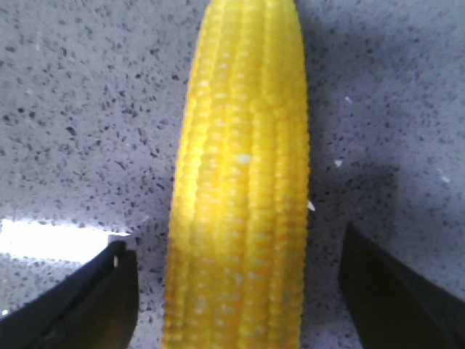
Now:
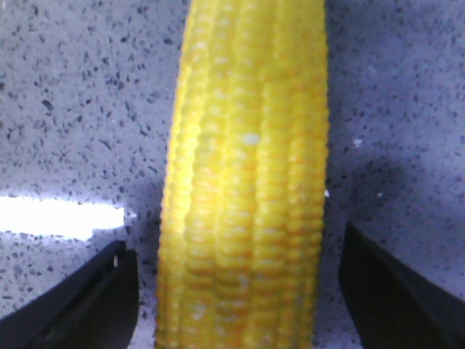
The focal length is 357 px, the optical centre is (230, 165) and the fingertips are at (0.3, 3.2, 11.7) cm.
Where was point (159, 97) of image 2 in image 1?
[167, 124]
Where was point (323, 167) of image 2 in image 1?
[305, 183]
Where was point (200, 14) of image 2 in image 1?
[203, 59]
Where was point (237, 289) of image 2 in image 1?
[233, 285]
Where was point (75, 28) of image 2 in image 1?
[97, 66]
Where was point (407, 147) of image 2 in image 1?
[381, 167]
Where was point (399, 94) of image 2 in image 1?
[373, 121]
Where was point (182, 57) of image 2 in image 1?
[188, 92]
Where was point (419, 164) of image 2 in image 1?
[392, 181]
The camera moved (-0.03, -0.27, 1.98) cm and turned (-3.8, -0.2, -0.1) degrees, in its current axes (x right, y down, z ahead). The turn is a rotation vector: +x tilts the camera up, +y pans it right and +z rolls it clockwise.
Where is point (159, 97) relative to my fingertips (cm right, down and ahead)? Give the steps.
In image 1: (167, 124)
Lens distortion: small
Without the rotation = (167, 124) rotated by (3.8, 0.2, 0.1) degrees = (168, 100)
Shift in x = 168 - 159 = 9 px, too small to triangulate
Depth ~ 13.0 cm
Right of the camera = (x - centre x) * depth / focal length = (159 - 230) * 13.0 / 357 = -2.6 cm
Down from the camera = (y - centre y) * depth / focal length = (97 - 165) * 13.0 / 357 = -2.5 cm
From the fingertips = (right, down, depth) - fingertips = (-2.6, -2.5, 13.0) - (0.3, 3.2, 11.7) = (-2.9, -5.7, 1.3) cm
Would closing now pinch that exact spot? no
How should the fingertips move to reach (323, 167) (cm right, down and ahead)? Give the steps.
In image 1: (305, 183)
Lens distortion: small
Without the rotation = (305, 183) rotated by (3.8, 0.2, 0.1) degrees = (306, 159)
Shift in x = 306 - 323 = -17 px
Pixels from centre = 306 - 230 = 76 px
Depth = (focal length * move right - pixels from centre * move ahead) / shift = (357 * (-0.03) - 76 * 1.98) / (-17) = (-10.71 - 150.48) / (-17) = -161.19 / (-17) = 9.5 cm
Right of the camera = (x - centre x) * depth / focal length = (323 - 230) * 9.5 / 357 = 2.5 cm
Down from the camera = (y - centre y) * depth / focal length = (167 - 165) * 9.5 / 357 = 0.1 cm
From the fingertips = (right, down, depth) - fingertips = (2.5, 0.1, 9.5) - (0.3, 3.2, 11.7) = (2.2, -3.1, -2.2) cm
Would closing now pinch that exact spot? no
